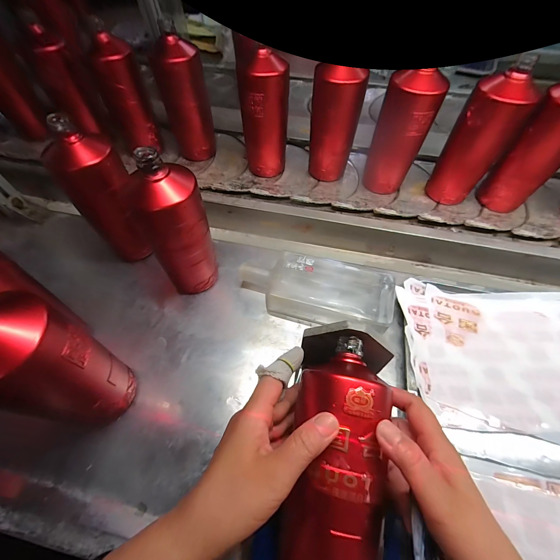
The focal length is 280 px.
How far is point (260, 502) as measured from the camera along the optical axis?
17.8cm

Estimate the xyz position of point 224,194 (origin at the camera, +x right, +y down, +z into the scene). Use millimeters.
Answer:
(-109, -167, 544)

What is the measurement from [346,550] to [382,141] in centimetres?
52.6

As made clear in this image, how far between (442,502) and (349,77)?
0.52 meters

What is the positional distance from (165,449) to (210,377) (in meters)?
0.09

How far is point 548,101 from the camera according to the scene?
394 mm

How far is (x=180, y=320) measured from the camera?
416 mm

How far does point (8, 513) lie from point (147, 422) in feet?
0.47

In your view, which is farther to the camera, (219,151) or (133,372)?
(219,151)

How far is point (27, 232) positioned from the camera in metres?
0.53

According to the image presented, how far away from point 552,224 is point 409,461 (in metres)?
0.55

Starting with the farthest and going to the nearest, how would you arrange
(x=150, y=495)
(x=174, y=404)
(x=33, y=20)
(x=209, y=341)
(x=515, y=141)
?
(x=33, y=20)
(x=515, y=141)
(x=209, y=341)
(x=174, y=404)
(x=150, y=495)

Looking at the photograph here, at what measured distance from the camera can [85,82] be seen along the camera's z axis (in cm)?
56.3

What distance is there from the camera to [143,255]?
479 millimetres

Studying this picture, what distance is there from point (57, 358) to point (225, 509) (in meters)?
0.17

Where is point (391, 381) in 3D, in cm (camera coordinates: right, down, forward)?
(14.8, 13.5, 36.7)

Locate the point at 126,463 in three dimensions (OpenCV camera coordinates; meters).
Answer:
(-0.172, 0.206, 0.310)

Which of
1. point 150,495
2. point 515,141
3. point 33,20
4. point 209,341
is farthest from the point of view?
point 33,20

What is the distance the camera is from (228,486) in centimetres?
18.5

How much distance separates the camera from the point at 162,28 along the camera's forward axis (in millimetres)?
453

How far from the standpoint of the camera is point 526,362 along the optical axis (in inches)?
14.96

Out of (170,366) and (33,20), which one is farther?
(33,20)

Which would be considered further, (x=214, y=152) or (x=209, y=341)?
(x=214, y=152)
